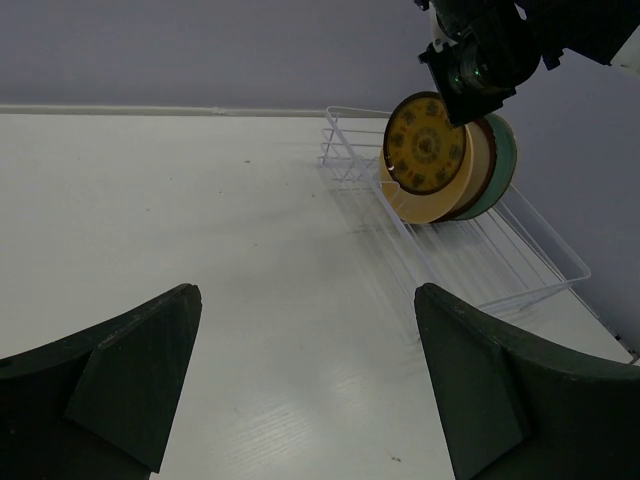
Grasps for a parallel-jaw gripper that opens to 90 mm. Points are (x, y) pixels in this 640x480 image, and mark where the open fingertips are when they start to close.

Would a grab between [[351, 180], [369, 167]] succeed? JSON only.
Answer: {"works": true}

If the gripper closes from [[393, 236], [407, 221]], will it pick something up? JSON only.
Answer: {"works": false, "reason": "off_balance"}

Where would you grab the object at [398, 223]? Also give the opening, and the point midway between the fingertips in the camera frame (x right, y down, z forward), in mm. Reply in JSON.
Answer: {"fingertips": [[364, 197], [379, 183]], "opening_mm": 60, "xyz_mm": [81, -92, 650]}

